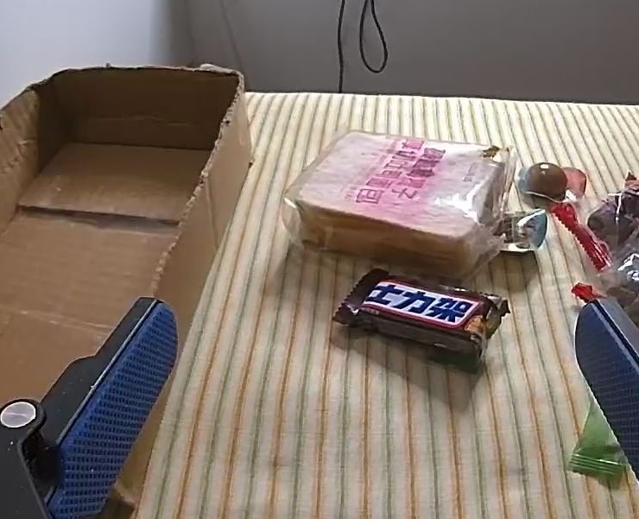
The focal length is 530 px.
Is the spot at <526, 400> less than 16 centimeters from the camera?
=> no
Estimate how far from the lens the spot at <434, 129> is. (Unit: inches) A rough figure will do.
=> approximately 15 inches
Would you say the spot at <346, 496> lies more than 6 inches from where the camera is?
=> yes
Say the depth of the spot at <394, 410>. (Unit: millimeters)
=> approximately 232 millimeters
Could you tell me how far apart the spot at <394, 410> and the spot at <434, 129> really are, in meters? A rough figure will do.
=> approximately 0.22 meters
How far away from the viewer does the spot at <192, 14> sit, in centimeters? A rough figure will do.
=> approximately 69 centimeters
